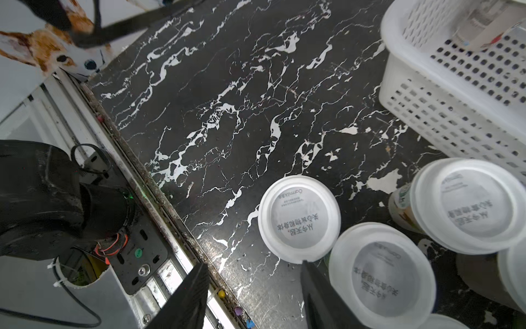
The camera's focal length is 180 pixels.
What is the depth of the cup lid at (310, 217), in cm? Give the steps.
True span ≈ 7.1 cm
Endpoints: (258, 224), (340, 214)
Span in the image = √((340 − 258)² + (224 − 214)²) = 83 px
Distance from the camera = focal length × true span / span in the image = 180 × 7.1 / 83 = 15.4 cm
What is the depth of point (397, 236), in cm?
14.7
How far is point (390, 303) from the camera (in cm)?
13.7
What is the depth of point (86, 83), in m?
0.34
